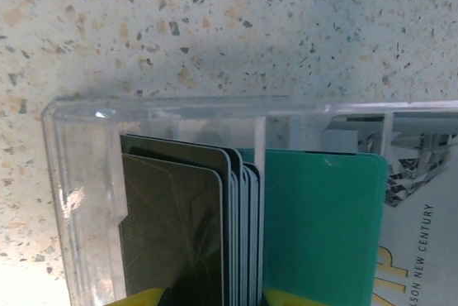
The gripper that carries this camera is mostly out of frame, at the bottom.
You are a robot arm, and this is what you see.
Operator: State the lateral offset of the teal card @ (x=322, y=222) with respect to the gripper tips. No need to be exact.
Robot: Right: 3cm.
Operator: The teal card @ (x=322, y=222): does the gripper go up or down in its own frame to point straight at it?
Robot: Up.
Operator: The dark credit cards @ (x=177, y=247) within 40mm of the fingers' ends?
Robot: Yes.
